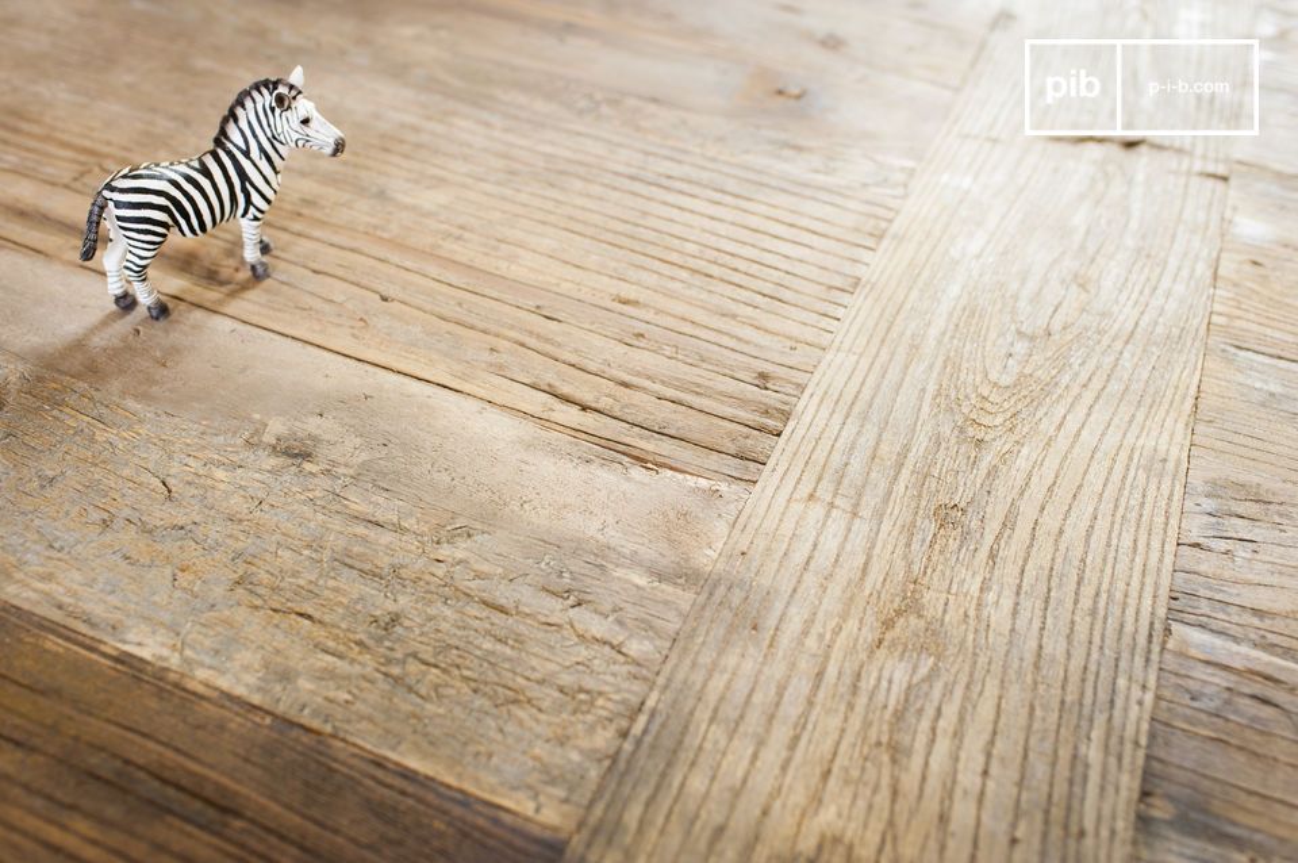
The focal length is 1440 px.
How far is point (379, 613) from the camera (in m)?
0.314
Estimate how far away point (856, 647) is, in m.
0.312
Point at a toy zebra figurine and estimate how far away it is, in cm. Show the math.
Pixel: (206, 188)
Edges: (106, 267), (314, 104)
Size in the image = √((314 − 106)² + (267 − 104)²) = 264 px
Physical size ≈ 6.5 cm
Distance from the camera = focal length × physical size / size in the image = 1440 × 6.5 / 264 = 35.5 cm
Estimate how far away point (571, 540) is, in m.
0.327
